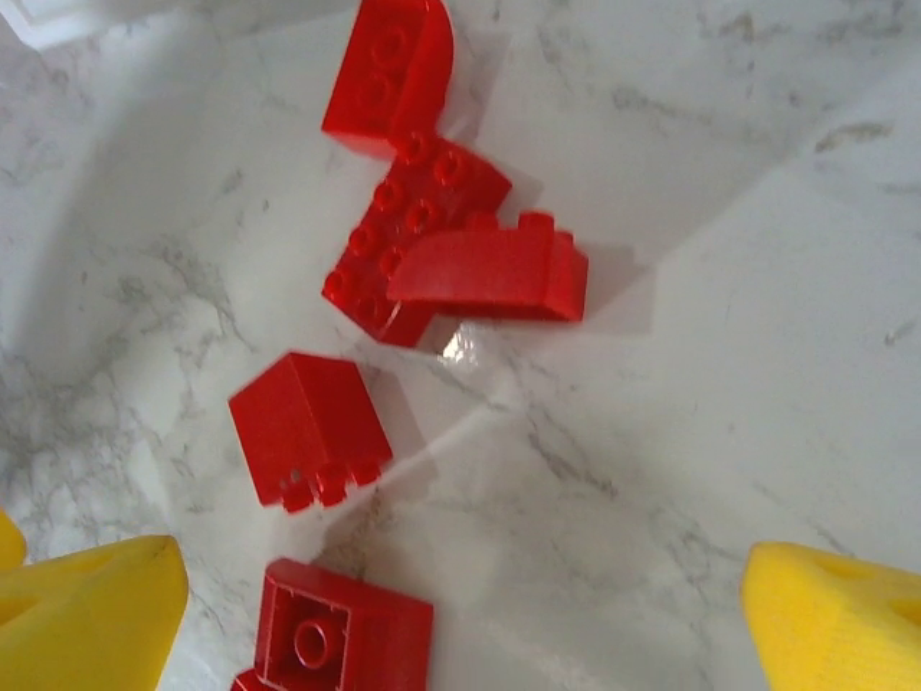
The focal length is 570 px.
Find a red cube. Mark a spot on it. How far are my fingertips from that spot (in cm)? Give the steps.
Where the fingertips would meet: at (463, 568), depth ≈ 9.3 cm
Red cube: at (307, 423), depth ≈ 16.8 cm
Forward = object depth − fingertip depth = 16.8 − 9.3 = 7.5 cm
Right of the fingertips ≈ -4.6 cm
Down from the fingertips ≈ -1.4 cm
Total distance = √(forward² + right² + down²) = √(7.5² + (-4.6)² + (-1.4)²) = 8.9 cm
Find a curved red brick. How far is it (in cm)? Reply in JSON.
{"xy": [490, 272], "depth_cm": 14.4}
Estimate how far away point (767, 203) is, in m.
0.14
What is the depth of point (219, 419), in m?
0.23
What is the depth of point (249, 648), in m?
0.21
